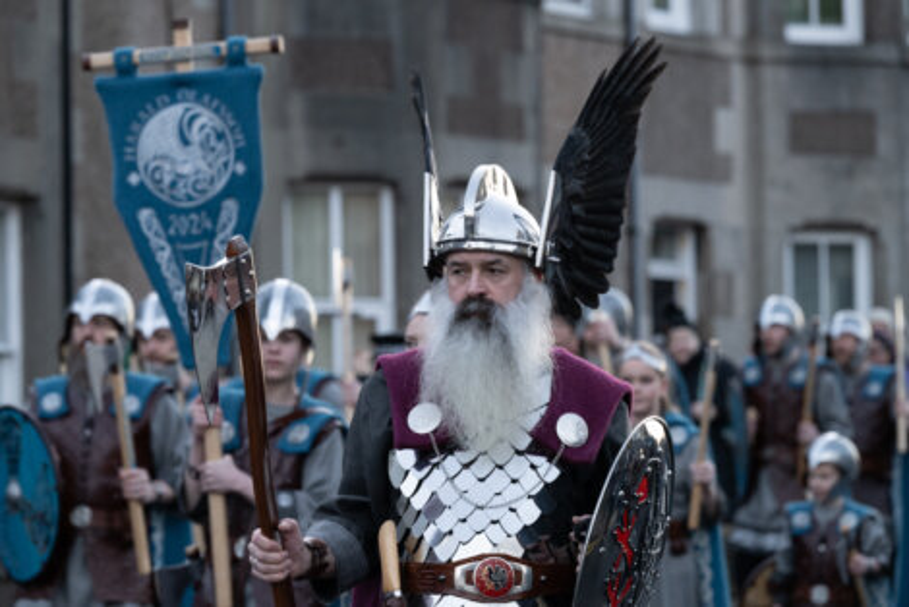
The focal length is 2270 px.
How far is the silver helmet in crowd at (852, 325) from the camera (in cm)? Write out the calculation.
Opposite edges: (829, 328), (871, 328)
Actual span ~ 30.1 cm
Apparent span = 871 - 829 = 42 px
Distance from the camera = focal length * actual span / apparent span = 2270 * 30.1 / 42 = 1626.8 cm
